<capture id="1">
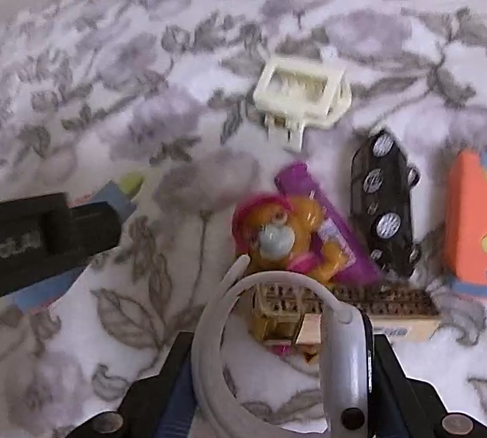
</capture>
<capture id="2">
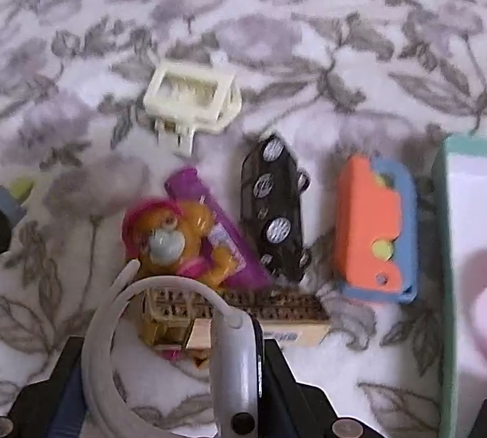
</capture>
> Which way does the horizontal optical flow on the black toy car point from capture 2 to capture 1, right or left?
right
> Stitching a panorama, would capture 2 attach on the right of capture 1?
yes
